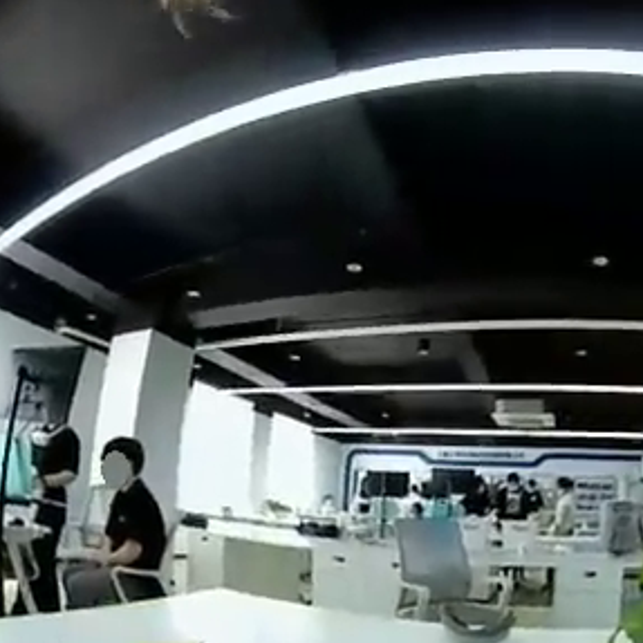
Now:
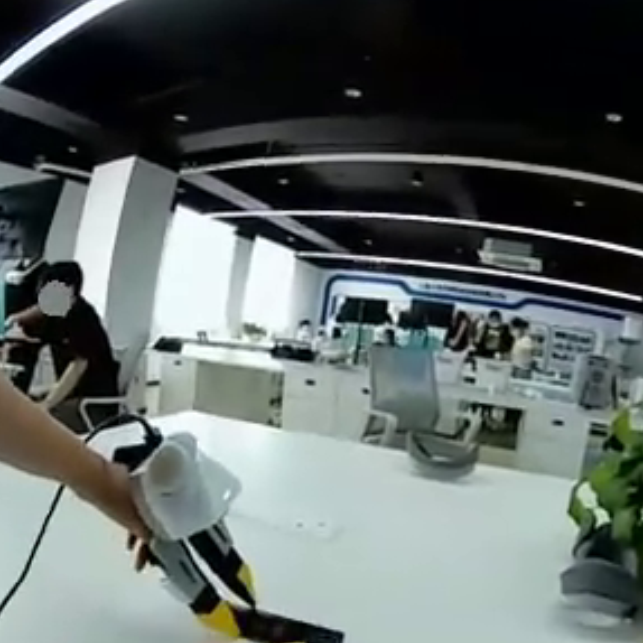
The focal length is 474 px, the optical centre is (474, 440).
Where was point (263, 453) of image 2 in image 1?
[295, 631]
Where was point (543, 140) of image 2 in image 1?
[538, 294]
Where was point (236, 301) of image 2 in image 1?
[258, 478]
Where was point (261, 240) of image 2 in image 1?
[278, 417]
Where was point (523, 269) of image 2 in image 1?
[537, 426]
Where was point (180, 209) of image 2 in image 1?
[198, 384]
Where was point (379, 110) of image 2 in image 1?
[380, 282]
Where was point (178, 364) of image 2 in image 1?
[205, 539]
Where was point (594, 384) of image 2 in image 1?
[621, 529]
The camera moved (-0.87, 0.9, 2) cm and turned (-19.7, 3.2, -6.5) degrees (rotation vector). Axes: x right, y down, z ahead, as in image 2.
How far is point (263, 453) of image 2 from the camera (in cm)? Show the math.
In image 1: (295, 631)
Lens distortion: too large to triangulate
Depth ~ 101.1 cm
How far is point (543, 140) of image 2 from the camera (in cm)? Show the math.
In image 1: (538, 294)
Lens distortion: too large to triangulate
Depth ~ 342.6 cm
